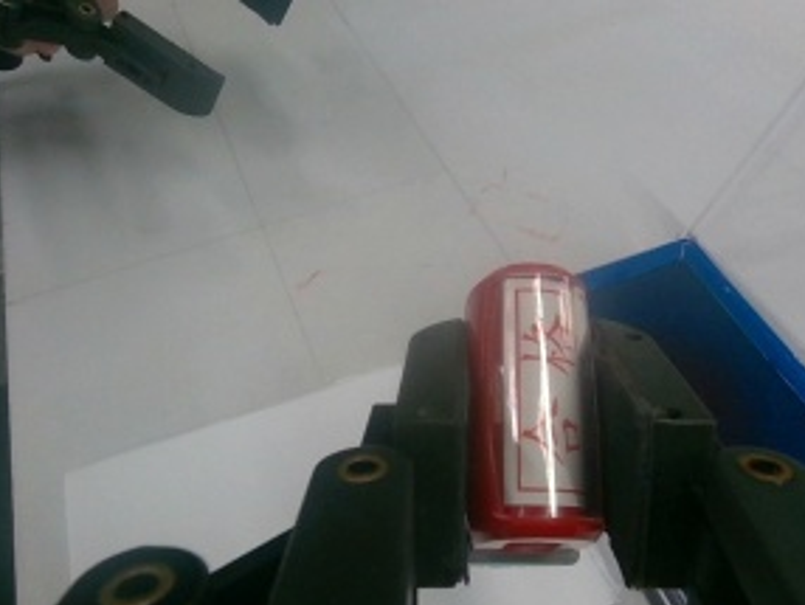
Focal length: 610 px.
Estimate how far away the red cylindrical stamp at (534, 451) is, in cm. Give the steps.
Real span ~ 4.2 cm
Endpoints: (534, 265), (534, 552)
Span in pixels = 552 - 265 = 287 px
Distance from the camera = focal length * real span / span in pixels = 610 * 4.2 / 287 = 8.9 cm
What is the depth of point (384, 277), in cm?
25.9
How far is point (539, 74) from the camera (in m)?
0.347
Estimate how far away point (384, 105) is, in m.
0.328
